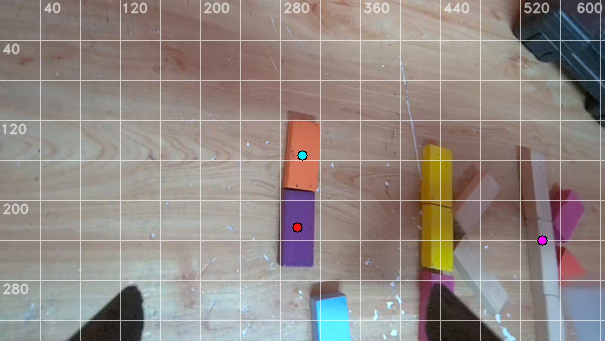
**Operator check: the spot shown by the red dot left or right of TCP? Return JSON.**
{"estimate": "right"}

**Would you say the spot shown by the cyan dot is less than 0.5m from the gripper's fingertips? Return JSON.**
{"estimate": true}

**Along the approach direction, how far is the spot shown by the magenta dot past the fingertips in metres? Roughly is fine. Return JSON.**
{"estimate_m": 0.20}

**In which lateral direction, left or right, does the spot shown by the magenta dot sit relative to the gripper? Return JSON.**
{"estimate": "right"}

